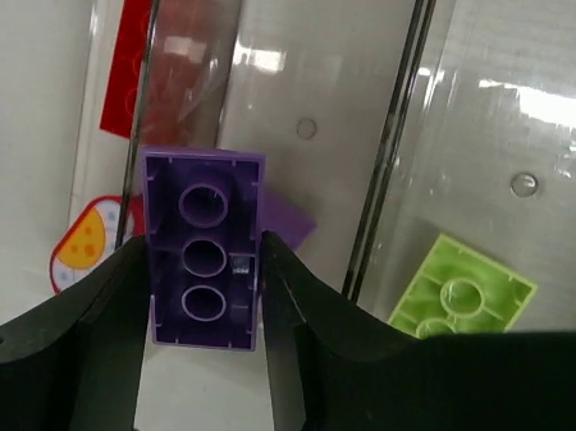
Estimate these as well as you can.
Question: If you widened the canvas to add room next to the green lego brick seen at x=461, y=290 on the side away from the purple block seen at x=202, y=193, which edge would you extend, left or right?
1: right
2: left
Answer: 1

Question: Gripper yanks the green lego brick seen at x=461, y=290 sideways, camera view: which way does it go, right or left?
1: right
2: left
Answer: 2

